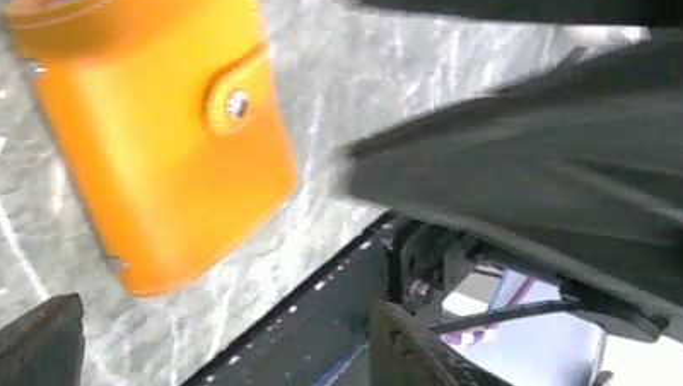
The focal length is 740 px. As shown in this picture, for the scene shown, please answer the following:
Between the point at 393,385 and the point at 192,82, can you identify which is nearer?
the point at 393,385

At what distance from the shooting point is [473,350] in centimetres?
56.1

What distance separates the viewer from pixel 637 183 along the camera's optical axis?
0.142 meters

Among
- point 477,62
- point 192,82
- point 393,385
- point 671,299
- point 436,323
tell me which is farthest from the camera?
point 436,323

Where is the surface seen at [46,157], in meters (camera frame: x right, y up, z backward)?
(-0.091, 0.011, -0.219)

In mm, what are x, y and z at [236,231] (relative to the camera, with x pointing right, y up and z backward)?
(-37, -14, -256)

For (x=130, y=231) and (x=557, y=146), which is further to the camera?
(x=130, y=231)

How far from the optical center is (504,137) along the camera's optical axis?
0.137 m

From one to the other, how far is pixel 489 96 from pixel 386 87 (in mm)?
227

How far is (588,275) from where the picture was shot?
15.8 centimetres

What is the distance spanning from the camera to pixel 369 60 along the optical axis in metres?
0.346

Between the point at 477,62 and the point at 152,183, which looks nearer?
the point at 152,183

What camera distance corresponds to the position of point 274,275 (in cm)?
33.3

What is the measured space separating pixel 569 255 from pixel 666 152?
29mm

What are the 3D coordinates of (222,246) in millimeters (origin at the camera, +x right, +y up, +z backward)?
(-42, -19, -254)

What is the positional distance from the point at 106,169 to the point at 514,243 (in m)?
0.121

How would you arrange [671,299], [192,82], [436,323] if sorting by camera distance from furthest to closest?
1. [436,323]
2. [192,82]
3. [671,299]

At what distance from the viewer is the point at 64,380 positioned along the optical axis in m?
0.129

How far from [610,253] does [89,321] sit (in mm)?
175

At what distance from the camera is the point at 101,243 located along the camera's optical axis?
0.808 feet

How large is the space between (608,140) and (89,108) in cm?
13.5

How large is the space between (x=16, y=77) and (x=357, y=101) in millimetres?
175

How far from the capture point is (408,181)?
0.484 ft
